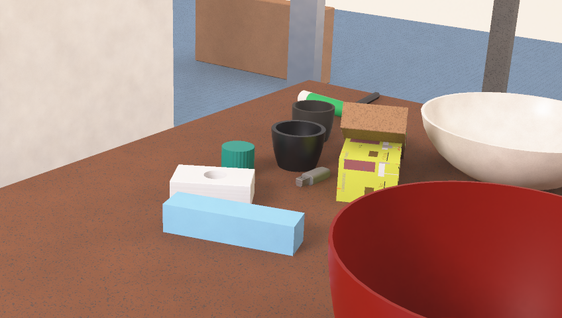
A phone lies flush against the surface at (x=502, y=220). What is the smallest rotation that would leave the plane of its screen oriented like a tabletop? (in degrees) 83
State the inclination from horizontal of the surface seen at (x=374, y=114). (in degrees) 60
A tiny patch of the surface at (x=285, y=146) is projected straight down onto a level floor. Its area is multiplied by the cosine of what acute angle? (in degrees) 83
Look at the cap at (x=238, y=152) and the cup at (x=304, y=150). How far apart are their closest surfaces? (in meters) 0.02
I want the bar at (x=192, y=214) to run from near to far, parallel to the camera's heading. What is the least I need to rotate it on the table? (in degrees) 73
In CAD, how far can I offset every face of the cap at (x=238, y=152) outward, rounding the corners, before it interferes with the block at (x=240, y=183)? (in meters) 0.03
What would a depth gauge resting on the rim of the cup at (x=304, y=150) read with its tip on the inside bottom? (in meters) 0.03
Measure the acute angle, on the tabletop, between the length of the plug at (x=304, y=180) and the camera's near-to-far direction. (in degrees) 40
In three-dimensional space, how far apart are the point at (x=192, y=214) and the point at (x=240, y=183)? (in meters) 0.07
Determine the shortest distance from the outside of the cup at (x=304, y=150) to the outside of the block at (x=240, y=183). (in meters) 0.06
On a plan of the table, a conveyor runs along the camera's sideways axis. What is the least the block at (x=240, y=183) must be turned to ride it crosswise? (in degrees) 87
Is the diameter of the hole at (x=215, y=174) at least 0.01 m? yes
